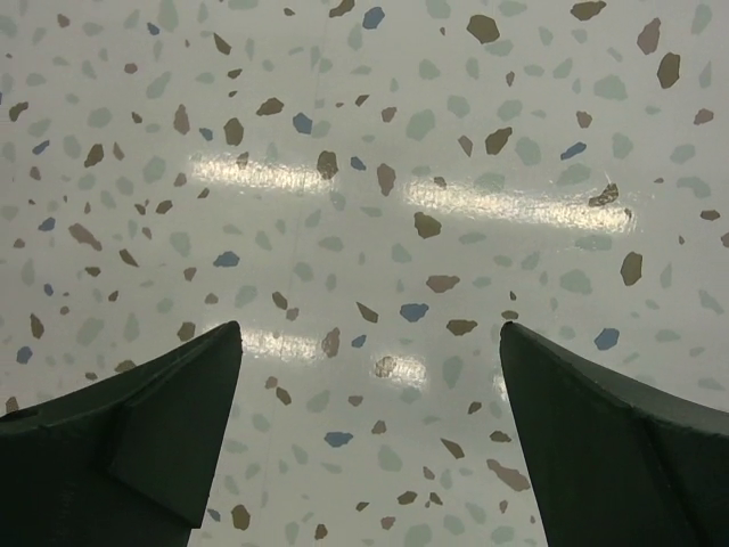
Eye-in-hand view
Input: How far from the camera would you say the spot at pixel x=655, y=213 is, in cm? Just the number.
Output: 26.8
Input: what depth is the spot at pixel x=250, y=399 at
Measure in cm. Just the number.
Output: 31.6
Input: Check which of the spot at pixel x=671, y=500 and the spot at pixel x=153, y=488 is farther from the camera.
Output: spot at pixel x=153, y=488
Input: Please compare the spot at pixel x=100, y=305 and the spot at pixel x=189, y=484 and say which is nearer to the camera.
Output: spot at pixel x=189, y=484
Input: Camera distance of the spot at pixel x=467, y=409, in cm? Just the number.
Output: 29.2
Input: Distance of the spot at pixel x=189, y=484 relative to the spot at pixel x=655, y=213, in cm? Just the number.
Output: 28.3
